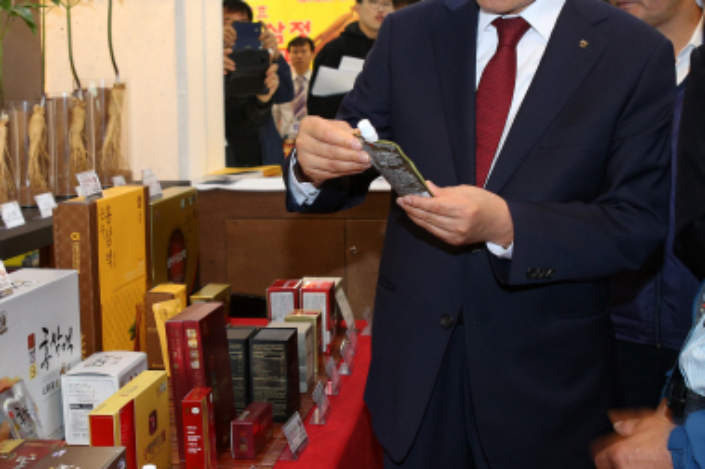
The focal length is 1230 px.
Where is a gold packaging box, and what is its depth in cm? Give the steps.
Position in the image: (106, 265)
Endpoints: (103, 192), (114, 348)
Apparent size = √((114 − 103)² + (348 − 192)²) = 156 px
Real size ≈ 29.7 cm
Depth = focal length × real size / apparent size = 1230 × 29.7 / 156 = 234.2 cm
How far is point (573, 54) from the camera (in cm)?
167.0
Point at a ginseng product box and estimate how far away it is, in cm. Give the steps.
Position in the image: (19, 348)
Endpoints: (13, 272), (25, 438)
Apparent size = √((25 − 13)² + (438 − 272)²) = 166 px
Real size ≈ 25.8 cm
Depth = focal length × real size / apparent size = 1230 × 25.8 / 166 = 191.2 cm
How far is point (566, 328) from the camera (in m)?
1.682
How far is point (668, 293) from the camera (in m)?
2.228
